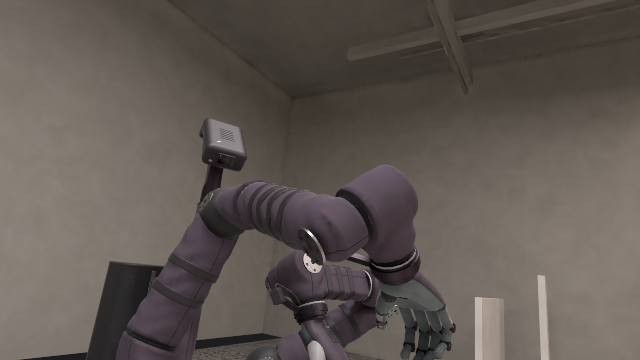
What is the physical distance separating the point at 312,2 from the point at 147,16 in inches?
102.15

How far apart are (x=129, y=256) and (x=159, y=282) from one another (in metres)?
5.49

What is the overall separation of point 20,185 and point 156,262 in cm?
212.3

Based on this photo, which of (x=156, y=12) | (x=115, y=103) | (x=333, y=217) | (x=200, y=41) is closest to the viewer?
(x=333, y=217)

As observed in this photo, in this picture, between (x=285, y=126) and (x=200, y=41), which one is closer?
(x=200, y=41)

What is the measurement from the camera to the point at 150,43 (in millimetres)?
5866

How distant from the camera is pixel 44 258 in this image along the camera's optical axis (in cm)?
451.0

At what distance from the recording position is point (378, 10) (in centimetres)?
587.2

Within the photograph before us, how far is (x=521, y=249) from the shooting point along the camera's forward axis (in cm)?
583.1

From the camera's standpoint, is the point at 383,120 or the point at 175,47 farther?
the point at 383,120

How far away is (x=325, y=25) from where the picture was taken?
6.35 meters

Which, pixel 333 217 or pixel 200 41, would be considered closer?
pixel 333 217

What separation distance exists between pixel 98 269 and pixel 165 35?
3.76 meters

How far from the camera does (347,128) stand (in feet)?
26.67

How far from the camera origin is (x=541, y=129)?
6147 mm

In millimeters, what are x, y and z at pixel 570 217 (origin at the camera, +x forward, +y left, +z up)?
(5616, -3774, -565)

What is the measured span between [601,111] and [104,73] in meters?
7.42

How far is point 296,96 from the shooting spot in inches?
354.53

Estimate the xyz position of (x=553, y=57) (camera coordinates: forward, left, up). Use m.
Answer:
(6.354, -3.979, 2.088)

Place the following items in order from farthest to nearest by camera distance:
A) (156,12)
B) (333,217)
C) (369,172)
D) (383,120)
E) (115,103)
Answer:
(383,120)
(156,12)
(115,103)
(369,172)
(333,217)

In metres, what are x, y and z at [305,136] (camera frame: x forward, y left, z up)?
(8.672, 0.337, 1.012)

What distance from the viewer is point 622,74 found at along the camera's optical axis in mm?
5771

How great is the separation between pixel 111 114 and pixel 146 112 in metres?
0.56
